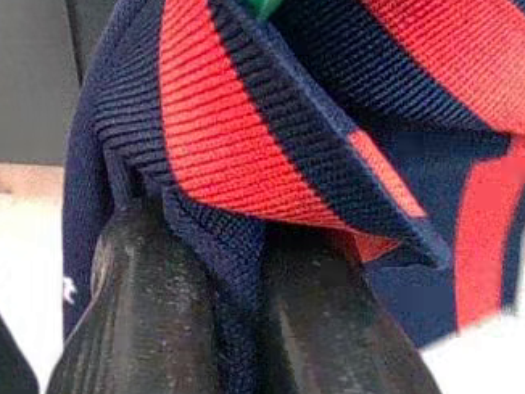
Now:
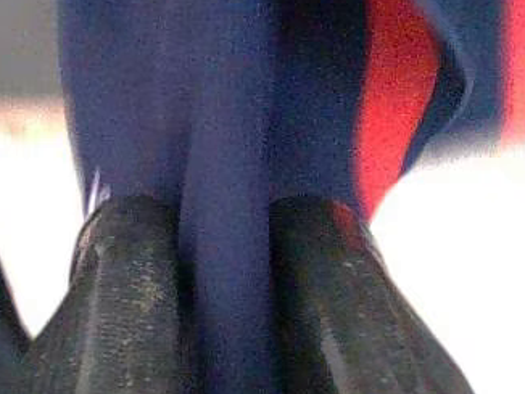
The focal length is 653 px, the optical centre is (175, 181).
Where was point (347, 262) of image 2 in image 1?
on the gripper
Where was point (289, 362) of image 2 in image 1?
on the gripper
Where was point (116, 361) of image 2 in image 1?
on the gripper
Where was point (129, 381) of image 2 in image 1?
on the gripper
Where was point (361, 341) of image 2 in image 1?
on the gripper
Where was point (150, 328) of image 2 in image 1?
on the gripper
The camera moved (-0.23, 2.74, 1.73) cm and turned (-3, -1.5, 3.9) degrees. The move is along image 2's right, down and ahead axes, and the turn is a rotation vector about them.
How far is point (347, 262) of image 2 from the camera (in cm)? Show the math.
In image 1: it moves with the camera, so can't triangulate
Estimated depth ≈ 7.0 cm
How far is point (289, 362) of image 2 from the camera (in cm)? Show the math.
In image 1: it moves with the camera, so can't triangulate
Estimated depth ≈ 6.7 cm
